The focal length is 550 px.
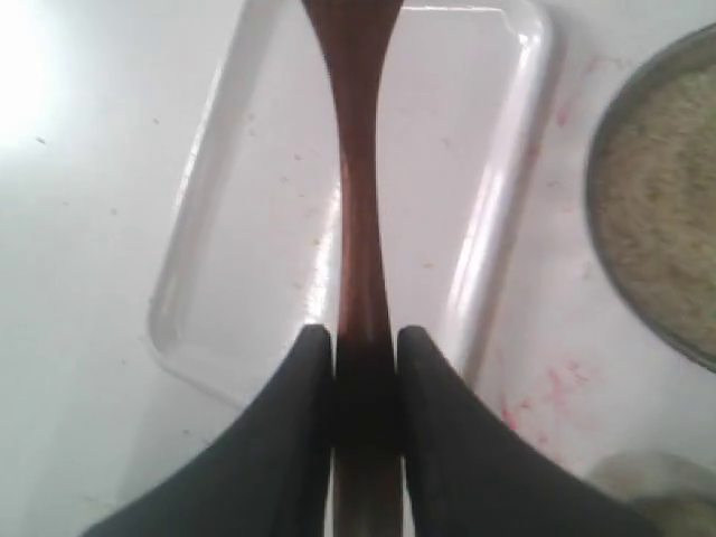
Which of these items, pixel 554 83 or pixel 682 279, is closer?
pixel 682 279

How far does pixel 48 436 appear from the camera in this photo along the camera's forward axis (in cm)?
37.6

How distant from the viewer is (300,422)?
0.08 meters

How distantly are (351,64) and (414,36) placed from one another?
0.25m

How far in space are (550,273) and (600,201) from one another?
0.06m

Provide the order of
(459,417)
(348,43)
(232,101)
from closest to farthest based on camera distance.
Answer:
1. (459,417)
2. (348,43)
3. (232,101)

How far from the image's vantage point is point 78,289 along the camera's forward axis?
39.6cm

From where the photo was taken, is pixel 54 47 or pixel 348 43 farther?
pixel 54 47

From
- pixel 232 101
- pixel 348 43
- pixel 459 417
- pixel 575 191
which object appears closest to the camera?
pixel 459 417

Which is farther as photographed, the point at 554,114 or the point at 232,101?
the point at 232,101

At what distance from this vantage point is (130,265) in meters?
0.39

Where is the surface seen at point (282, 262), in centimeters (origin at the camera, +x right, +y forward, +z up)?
(-4.6, 34.1, -1.2)

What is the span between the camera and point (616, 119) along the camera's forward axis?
9.45 inches

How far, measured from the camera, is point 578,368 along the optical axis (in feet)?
0.87

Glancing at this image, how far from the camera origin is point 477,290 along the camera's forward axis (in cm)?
28.8

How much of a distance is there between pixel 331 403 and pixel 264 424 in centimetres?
2.7

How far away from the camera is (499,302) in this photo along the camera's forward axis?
11.30 inches

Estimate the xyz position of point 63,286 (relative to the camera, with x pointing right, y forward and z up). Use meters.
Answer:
(-0.212, 0.403, -0.032)

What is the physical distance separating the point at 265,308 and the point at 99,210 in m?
0.16

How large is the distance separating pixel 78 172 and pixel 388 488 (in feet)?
1.31

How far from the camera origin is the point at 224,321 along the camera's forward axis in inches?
13.70

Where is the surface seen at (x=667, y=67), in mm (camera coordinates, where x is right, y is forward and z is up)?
(129, 231, 73)

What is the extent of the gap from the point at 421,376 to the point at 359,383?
1.3 cm
